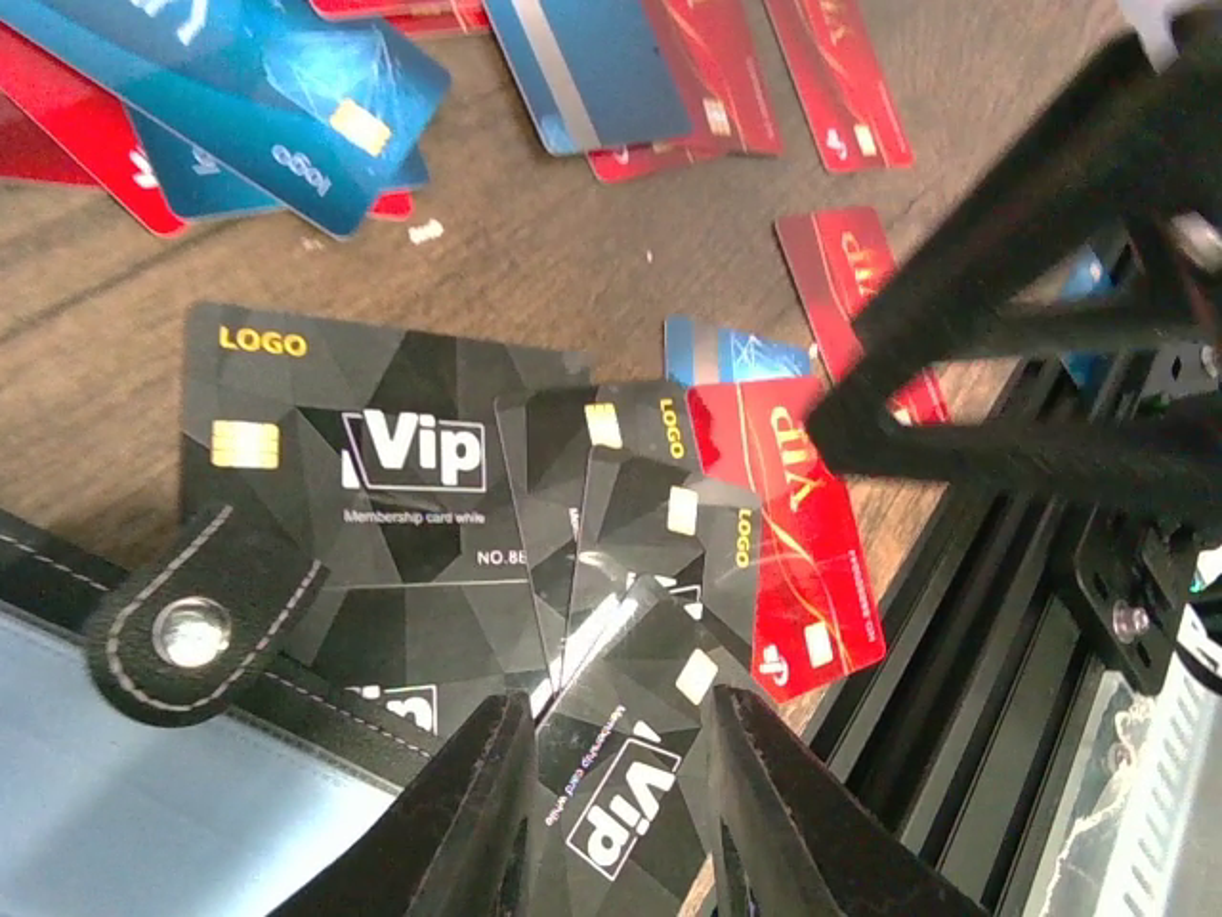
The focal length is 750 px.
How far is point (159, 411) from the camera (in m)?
0.131
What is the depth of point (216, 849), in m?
0.116
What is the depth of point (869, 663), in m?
0.216
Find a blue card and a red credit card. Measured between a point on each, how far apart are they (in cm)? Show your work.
Blue card: at (587, 62), depth ≈ 19.8 cm
Red credit card: at (816, 610), depth ≈ 20.7 cm
Offset across the image ≈ 16.0 cm
Depth offset = 20.7 - 19.8 = 0.9 cm
Distance = √(offset across the image² + depth offset²) = √(16.0² + 0.9²) = 16.0 cm
